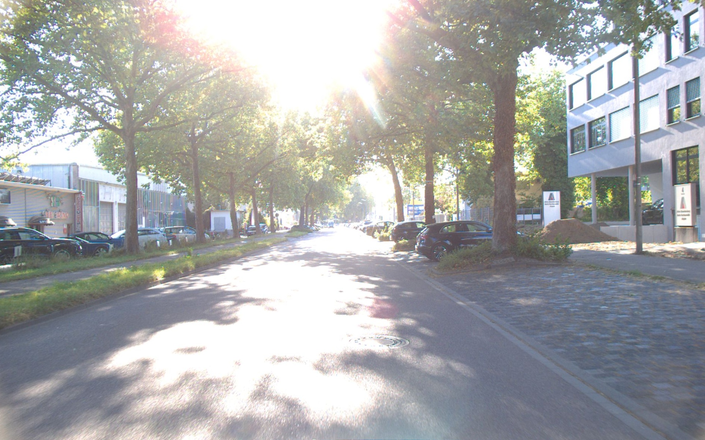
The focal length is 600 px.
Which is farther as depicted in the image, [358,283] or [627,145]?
[627,145]

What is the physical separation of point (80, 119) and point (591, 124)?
3330cm

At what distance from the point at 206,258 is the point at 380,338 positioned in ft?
55.2

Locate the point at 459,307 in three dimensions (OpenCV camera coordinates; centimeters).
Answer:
(188, 147, 1053)

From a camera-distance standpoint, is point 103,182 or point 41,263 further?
point 103,182

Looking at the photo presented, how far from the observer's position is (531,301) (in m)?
10.7

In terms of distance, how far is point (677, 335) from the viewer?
7358mm

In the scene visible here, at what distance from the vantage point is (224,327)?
338 inches

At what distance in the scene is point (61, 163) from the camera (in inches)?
2210

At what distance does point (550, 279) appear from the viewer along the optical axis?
13.7 m

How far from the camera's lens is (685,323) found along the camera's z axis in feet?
26.1

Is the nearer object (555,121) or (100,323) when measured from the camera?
(100,323)

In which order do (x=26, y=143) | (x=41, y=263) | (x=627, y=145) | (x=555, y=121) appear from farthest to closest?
(x=555, y=121) → (x=627, y=145) → (x=26, y=143) → (x=41, y=263)

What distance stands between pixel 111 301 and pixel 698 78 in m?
29.8

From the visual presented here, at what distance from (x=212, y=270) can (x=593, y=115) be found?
3227cm

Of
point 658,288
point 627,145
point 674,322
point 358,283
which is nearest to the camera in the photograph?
point 674,322

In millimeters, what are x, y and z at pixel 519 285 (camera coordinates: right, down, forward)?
(3655, 1359, 13141)

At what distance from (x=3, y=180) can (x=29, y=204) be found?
4695mm

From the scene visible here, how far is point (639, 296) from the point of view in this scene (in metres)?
10.4

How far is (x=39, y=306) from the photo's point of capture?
10658mm

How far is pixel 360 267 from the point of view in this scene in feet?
64.2

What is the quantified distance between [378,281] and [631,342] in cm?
847

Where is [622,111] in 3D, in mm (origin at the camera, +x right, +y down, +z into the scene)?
(17321, -6661, 38505)
